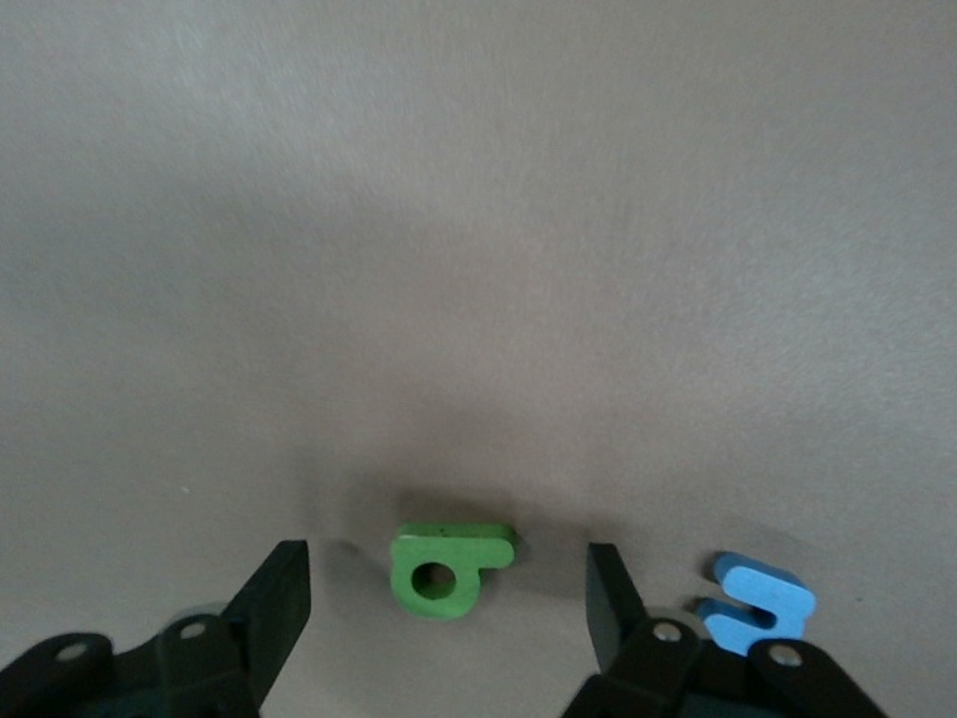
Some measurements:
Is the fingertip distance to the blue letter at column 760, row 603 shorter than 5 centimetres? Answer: no
